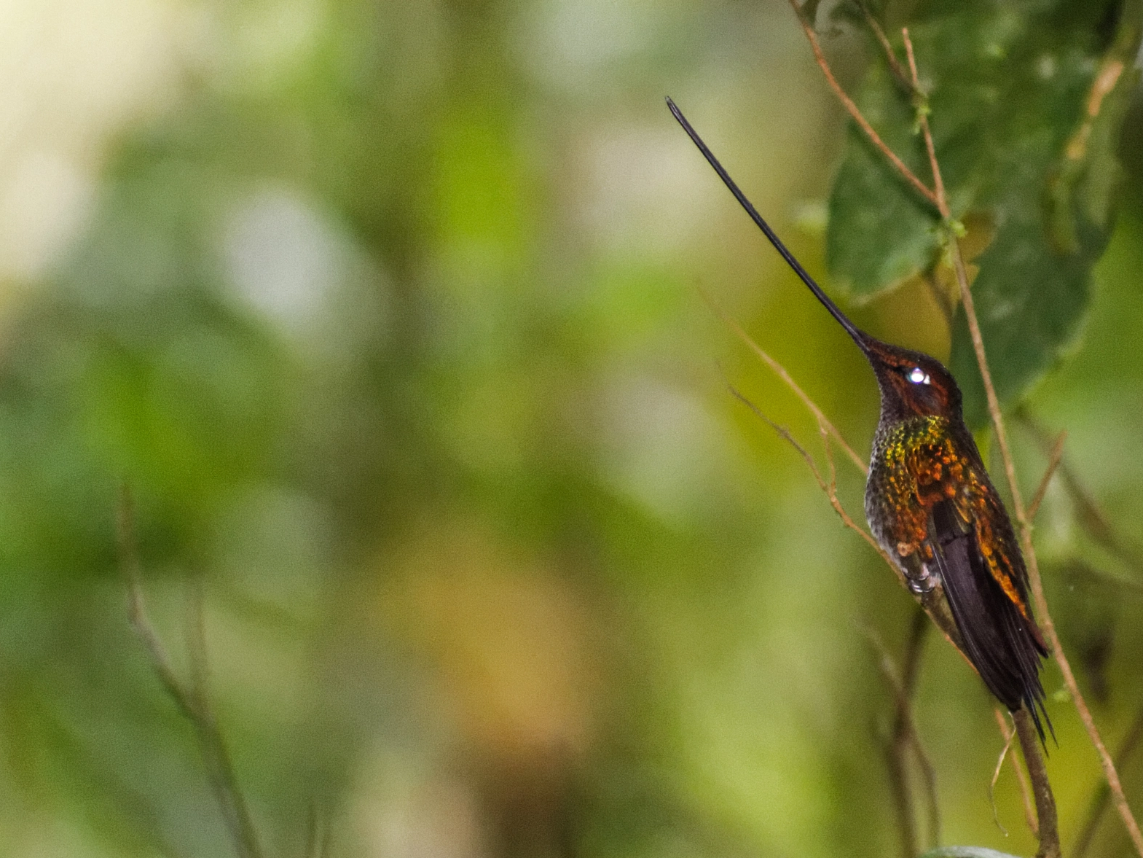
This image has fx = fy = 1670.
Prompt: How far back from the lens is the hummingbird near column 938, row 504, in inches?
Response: It's roughly 18 in from the lens.

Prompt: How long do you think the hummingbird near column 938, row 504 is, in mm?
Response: Best guess, 203 mm.

